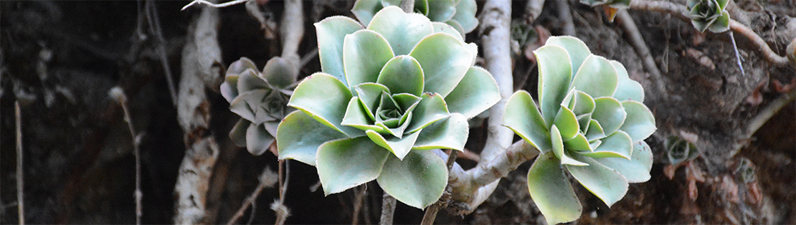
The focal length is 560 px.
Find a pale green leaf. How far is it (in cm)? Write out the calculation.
Pixel: (552, 79)
Opposite edges: (549, 126), (554, 45)
Size in pixels = √((554 - 549)² + (126 - 45)²) = 81 px
Actual size ≈ 5.8 cm
Depth = focal length · actual size / size in pixels = 560 · 5.8 / 81 = 40.1 cm
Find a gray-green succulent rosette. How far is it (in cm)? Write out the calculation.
Pixel: (386, 105)
Opposite edges: (280, 158), (477, 46)
Size in pixels = √((477 - 280)² + (158 - 46)²) = 227 px
Actual size ≈ 15.5 cm
Depth = focal length · actual size / size in pixels = 560 · 15.5 / 227 = 38.2 cm
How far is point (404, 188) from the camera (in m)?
0.372
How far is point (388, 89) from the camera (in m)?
0.381
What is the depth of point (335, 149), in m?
0.377
